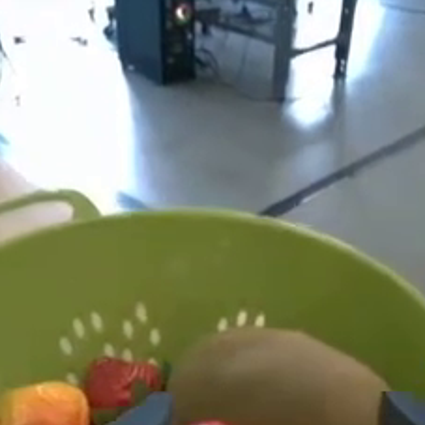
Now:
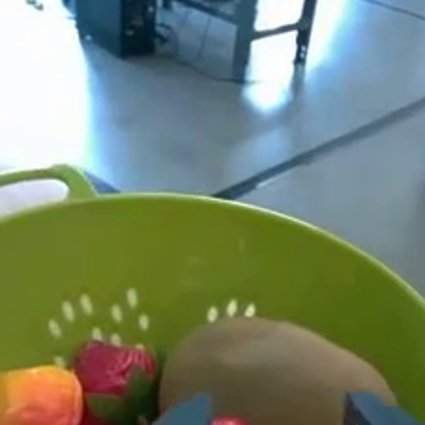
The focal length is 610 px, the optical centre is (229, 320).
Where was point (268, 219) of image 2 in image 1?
[271, 230]
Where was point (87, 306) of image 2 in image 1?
[97, 322]
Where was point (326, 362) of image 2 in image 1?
[324, 368]
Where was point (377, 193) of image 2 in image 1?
[424, 202]
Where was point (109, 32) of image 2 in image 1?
[150, 61]
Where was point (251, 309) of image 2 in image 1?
[261, 319]
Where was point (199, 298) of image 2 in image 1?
[208, 310]
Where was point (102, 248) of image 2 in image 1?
[108, 265]
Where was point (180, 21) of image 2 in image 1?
[219, 45]
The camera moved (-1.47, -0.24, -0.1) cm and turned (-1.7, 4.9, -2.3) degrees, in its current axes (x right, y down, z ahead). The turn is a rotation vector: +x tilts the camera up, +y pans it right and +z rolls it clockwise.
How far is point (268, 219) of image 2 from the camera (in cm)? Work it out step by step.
Same point in image 1: (271, 230)
Lens distortion: small
Corrected for the turn = (271, 230) rotated by (1.7, -4.9, 2.3) degrees = (223, 212)
Shift in x = 223 - 268 = -45 px
Pixels from centre = 223 - 229 = -6 px
Depth = (focal length · move right - pixels from centre · move ahead) / shift = (610 · (-1.47) - (-6) · (-0.1)) / (-45) = (-896.7 - 0.6) / (-45) = -897.3 / (-45) = 19.9 cm
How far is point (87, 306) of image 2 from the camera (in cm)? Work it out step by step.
Same point in image 1: (97, 322)
Lens distortion: small
Corrected for the turn = (97, 322) rotated by (1.7, -4.9, 2.3) degrees = (42, 297)
Shift in x = 42 - 87 = -45 px
Pixels from centre = 42 - 229 = -187 px
Depth = (focal length · move right - pixels from centre · move ahead) / shift = (610 · (-1.47) - (-187) · (-0.1)) / (-45) = (-896.7 - 18.7) / (-45) = -915.4 / (-45) = 20.3 cm
